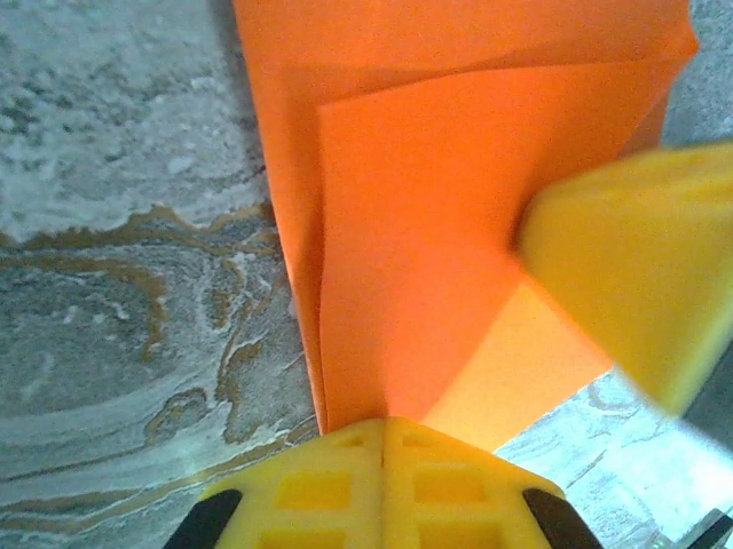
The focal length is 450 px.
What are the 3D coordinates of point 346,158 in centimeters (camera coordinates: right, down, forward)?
(-0.4, -1.6, 6.3)

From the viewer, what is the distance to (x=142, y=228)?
5.4cm

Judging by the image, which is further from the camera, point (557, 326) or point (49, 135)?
point (557, 326)

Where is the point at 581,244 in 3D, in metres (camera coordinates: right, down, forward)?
(0.036, -0.005, 0.077)

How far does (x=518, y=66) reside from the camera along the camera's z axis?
0.243ft

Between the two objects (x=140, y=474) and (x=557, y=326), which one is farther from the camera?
(x=557, y=326)

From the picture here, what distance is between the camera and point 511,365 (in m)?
0.108

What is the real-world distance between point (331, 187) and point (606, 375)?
124 millimetres

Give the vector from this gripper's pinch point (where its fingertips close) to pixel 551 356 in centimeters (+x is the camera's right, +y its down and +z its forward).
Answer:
(4.5, -1.4, 2.4)

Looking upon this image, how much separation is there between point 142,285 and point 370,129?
37mm

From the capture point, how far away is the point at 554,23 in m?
0.075

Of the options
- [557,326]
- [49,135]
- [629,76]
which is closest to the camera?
[49,135]

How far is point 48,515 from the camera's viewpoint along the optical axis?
0.061 meters

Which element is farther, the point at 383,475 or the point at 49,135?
the point at 383,475

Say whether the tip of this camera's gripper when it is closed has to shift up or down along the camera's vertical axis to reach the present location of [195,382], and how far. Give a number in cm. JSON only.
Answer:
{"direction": "up", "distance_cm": 1.9}

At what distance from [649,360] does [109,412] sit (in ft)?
0.263

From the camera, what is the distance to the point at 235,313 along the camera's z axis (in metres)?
0.065

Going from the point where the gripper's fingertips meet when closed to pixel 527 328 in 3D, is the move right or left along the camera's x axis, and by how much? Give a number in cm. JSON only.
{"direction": "right", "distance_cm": 3.5}

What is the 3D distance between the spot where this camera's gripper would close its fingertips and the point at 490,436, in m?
0.039

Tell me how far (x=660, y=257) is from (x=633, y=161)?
0.120 ft

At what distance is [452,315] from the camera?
0.089 metres

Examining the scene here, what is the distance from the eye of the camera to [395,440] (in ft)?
0.257

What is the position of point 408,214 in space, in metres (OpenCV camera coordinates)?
(0.006, -0.010, 0.073)

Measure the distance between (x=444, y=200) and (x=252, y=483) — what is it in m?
0.053

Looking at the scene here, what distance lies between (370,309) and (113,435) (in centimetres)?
4.2

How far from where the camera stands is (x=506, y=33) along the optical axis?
70 millimetres

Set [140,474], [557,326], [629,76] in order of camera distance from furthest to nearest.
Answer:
[557,326]
[629,76]
[140,474]
